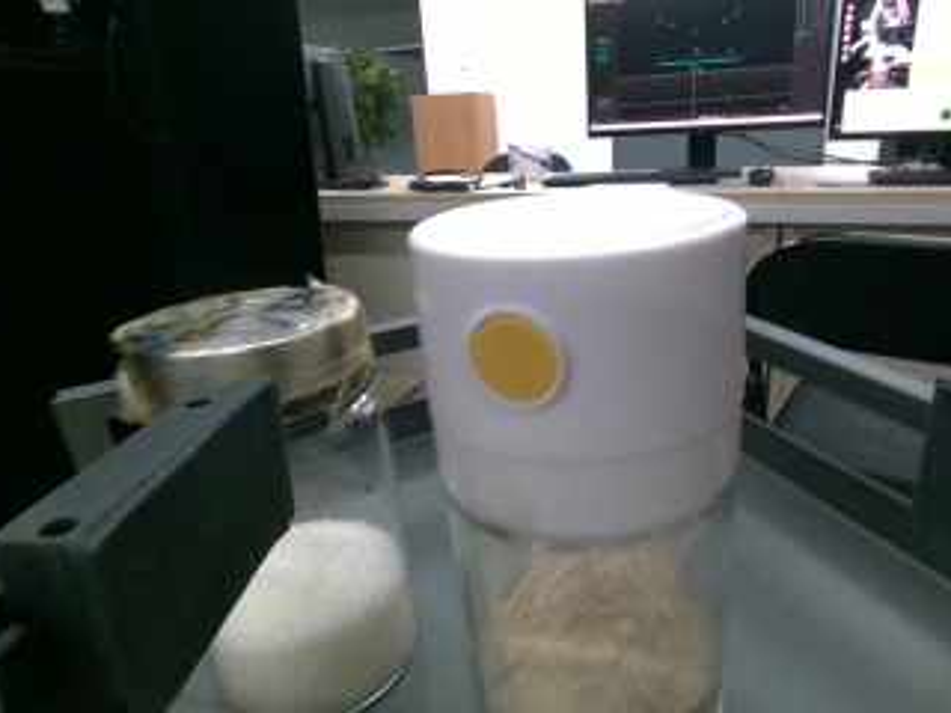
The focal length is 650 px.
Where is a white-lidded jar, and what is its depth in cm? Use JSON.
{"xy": [581, 286], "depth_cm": 9.6}
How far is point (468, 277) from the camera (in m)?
0.101
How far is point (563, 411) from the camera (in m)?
0.103
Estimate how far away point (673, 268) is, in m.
0.098
